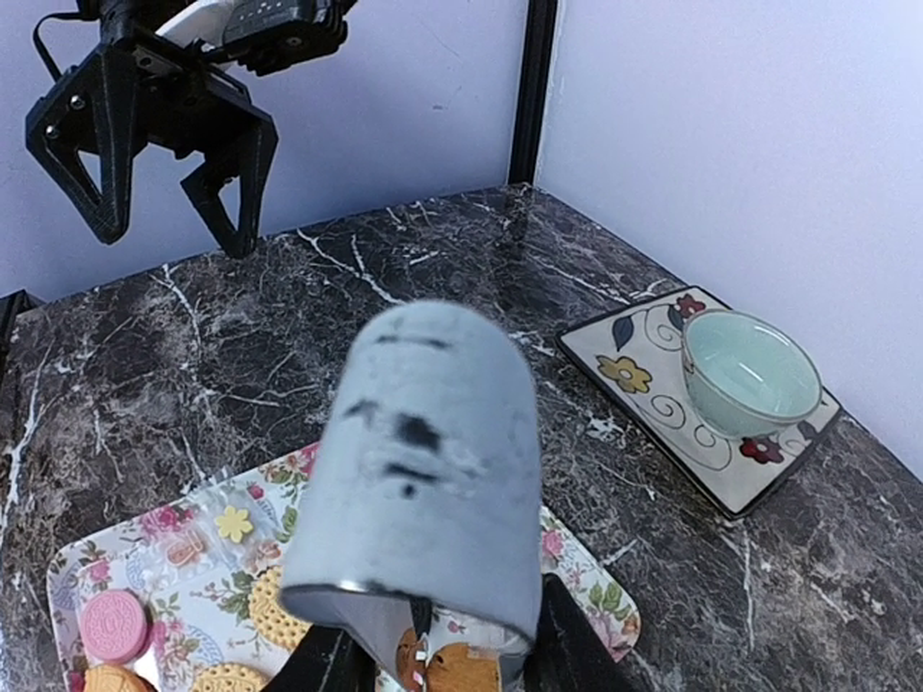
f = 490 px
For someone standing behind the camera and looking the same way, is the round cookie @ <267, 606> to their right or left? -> Left.
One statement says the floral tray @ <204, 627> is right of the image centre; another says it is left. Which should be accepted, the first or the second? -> The second.
